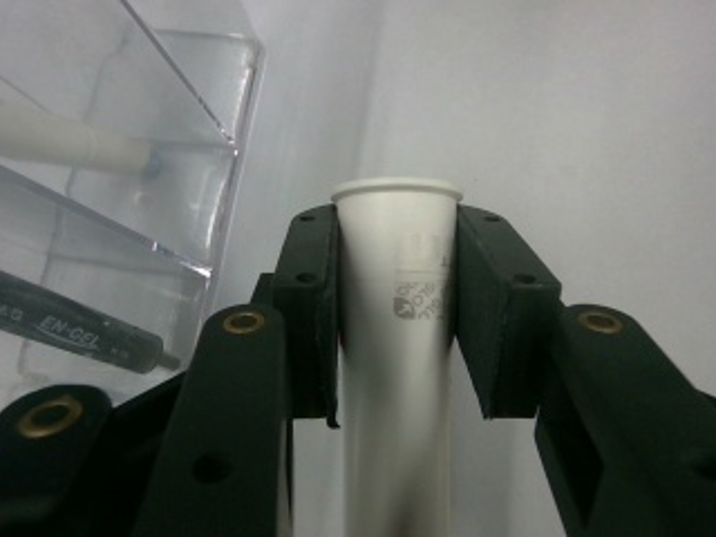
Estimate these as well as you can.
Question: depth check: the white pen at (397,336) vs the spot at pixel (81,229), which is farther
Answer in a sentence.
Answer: My answer is the spot at pixel (81,229).

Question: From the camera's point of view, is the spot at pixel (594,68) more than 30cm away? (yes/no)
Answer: No.

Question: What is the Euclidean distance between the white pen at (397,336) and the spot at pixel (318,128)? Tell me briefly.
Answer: Estimated: 8.8cm.

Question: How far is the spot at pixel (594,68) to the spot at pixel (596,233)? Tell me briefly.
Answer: Just about 5.3cm.

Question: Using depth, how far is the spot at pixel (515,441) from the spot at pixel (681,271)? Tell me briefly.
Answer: Around 6.7cm, point to point.

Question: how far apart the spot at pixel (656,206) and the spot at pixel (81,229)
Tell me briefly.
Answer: Looks like 17.3cm.

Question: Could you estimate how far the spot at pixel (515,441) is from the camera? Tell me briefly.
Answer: 13.1cm.

